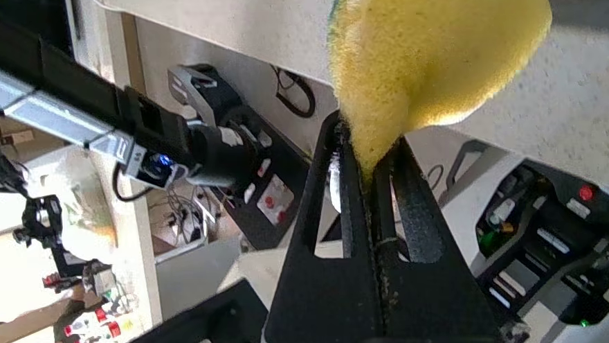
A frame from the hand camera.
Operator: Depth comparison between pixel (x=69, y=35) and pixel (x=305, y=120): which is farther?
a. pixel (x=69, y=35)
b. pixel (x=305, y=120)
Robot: b. pixel (x=305, y=120)
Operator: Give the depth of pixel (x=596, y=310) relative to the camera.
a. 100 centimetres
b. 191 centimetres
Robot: a. 100 centimetres
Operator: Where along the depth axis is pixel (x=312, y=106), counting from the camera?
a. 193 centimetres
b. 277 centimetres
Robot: a. 193 centimetres
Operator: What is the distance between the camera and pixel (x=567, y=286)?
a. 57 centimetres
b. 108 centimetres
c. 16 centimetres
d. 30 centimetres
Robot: b. 108 centimetres
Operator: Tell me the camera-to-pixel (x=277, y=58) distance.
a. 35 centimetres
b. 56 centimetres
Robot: b. 56 centimetres
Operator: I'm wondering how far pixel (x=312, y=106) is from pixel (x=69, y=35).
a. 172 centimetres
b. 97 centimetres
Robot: b. 97 centimetres
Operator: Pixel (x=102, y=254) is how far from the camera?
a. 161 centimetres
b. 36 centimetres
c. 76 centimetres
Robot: a. 161 centimetres
